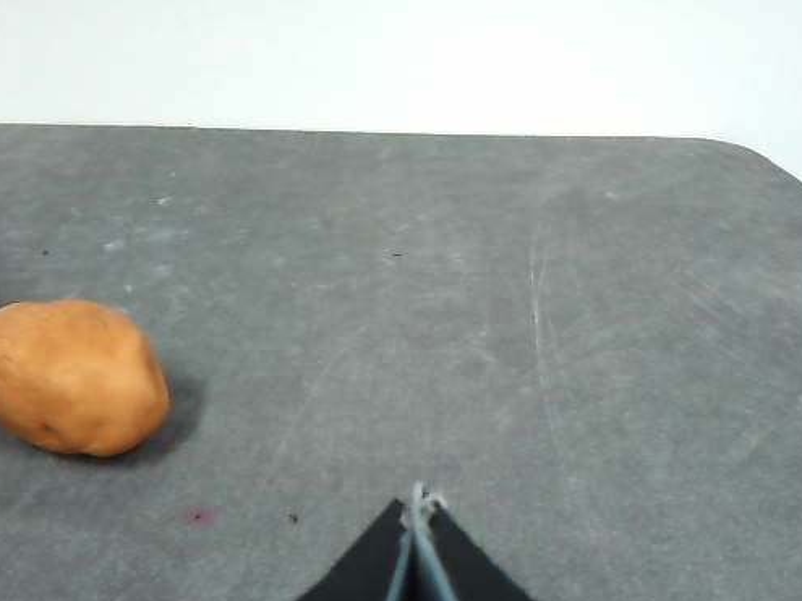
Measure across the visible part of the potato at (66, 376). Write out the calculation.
Actual span ≈ 6.4 cm
Edge pixels: (66, 298), (66, 452)
Span in the image = 452 − 298 = 154 px
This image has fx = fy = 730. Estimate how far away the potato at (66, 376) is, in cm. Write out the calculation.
Distance = focal length × actual span ÷ span in the image = 730 × 6.4 ÷ 154 = 30.3 cm
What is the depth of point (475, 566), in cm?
10.2
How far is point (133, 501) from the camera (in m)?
0.293
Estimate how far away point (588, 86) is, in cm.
70.5
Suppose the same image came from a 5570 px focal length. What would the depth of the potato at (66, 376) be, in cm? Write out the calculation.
Distance = focal length × actual span ÷ span in the image = 5570 × 6.4 ÷ 154 = 231.5 cm
